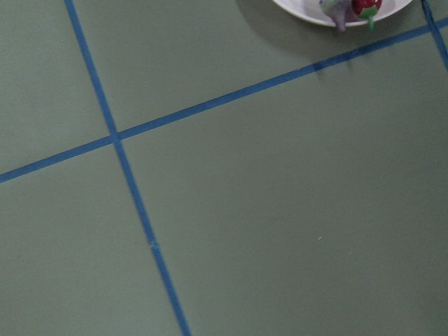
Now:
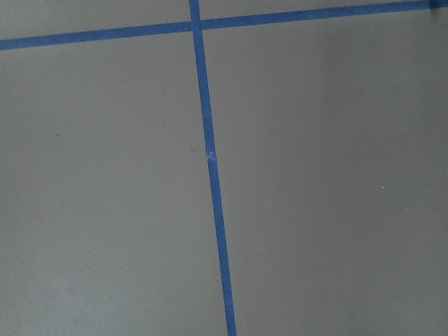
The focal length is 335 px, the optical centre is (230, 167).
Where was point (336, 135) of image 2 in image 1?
[259, 201]
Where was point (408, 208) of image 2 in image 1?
[346, 251]
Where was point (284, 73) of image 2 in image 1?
[199, 158]
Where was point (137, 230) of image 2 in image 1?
[102, 327]
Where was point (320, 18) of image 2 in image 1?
[219, 104]
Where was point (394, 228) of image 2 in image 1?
[338, 273]
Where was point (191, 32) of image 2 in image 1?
[112, 144]
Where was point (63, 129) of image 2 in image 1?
[24, 251]
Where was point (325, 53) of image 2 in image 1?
[231, 132]
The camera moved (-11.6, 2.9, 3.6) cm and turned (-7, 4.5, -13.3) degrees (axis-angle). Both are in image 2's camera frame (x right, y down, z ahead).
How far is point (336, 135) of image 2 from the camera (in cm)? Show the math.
Match in image 1: (259, 201)
Lens distortion: small
With the camera's turn undone = (259, 201) rotated by (7, -4.5, 13.3) degrees = (229, 163)
Shift in x = 229 - 336 = -107 px
Pixels from centre = 229 - 230 = -1 px
Depth = (focal length * move right - pixels from centre * move ahead) / shift = (335 * (-11.6) - (-1) * 3.6) / (-107) = (-3886 - (-3.6)) / (-107) = -3882.4 / (-107) = 36.3 cm
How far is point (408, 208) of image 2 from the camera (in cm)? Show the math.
Match in image 1: (346, 251)
Lens distortion: small
With the camera's turn undone = (346, 251) rotated by (7, -4.5, 13.3) degrees = (298, 228)
Shift in x = 298 - 408 = -110 px
Pixels from centre = 298 - 230 = 68 px
Depth = (focal length * move right - pixels from centre * move ahead) / shift = (335 * (-11.6) - 68 * 3.6) / (-110) = (-3886 - 244.8) / (-110) = -4130.8 / (-110) = 37.6 cm
